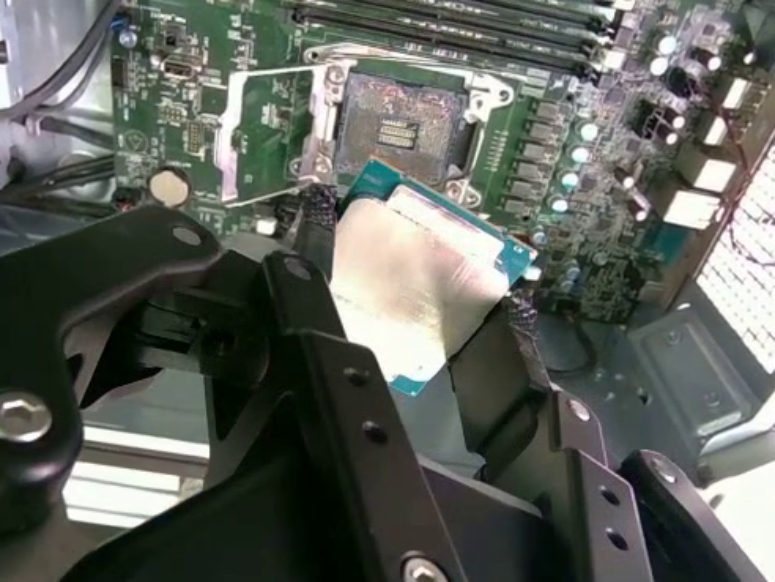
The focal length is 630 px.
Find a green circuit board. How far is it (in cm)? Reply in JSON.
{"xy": [485, 70], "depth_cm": 29.6}
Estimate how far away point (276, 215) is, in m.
0.33
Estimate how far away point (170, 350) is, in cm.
10.7
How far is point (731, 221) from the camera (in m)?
0.30
